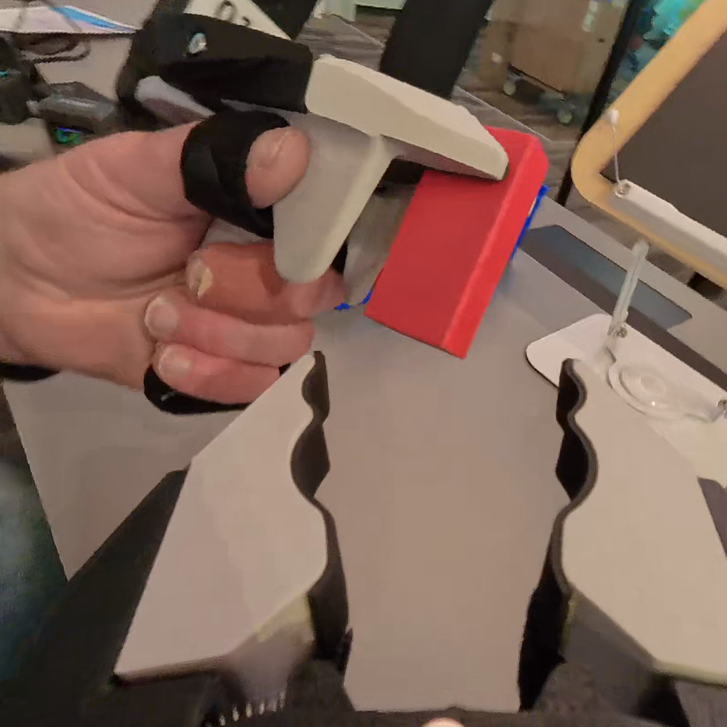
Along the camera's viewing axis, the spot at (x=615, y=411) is 4 in out.
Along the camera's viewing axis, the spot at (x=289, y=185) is 6 in out.
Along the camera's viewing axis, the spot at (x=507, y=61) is 157 in out.
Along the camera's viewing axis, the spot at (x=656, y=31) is 179 in out.
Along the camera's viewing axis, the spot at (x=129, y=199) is 7 in out.
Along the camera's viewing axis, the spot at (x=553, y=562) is 3 in out.
